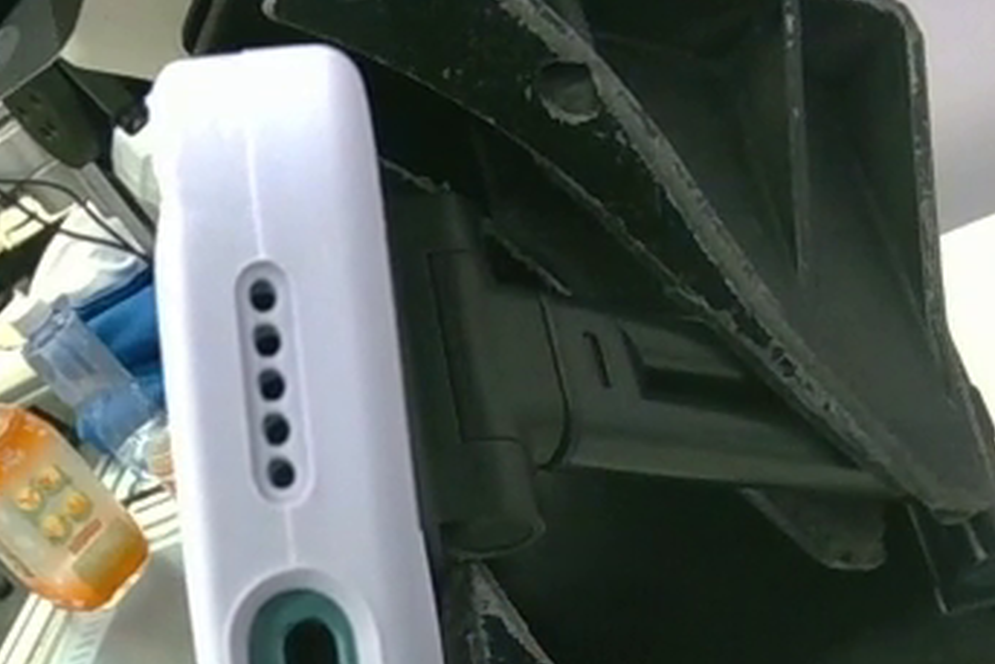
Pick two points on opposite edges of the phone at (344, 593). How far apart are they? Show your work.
Actual span ≈ 1.4 cm
Edges: (192, 612), (431, 583)
Apparent span = √((431 - 192)² + (612 - 583)²) = 241 px
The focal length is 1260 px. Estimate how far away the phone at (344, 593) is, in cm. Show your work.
Distance from the camera = focal length · actual span / apparent span = 1260 · 1.4 / 241 = 7.3 cm
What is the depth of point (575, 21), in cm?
16.7
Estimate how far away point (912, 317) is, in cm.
18.7
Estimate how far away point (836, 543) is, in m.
0.19
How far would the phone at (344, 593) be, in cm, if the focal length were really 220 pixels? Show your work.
Distance from the camera = focal length · actual span / apparent span = 220 · 1.4 / 241 = 1.3 cm
